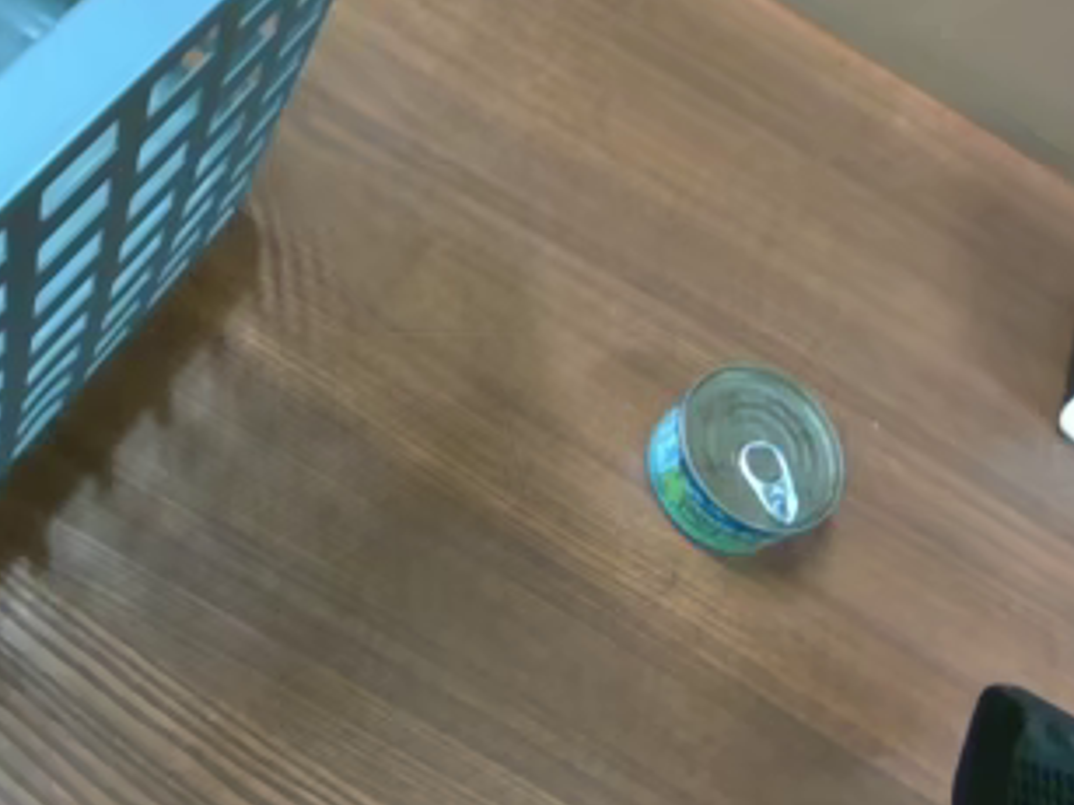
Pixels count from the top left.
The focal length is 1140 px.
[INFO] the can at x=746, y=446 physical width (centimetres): 8
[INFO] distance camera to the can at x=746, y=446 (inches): 19
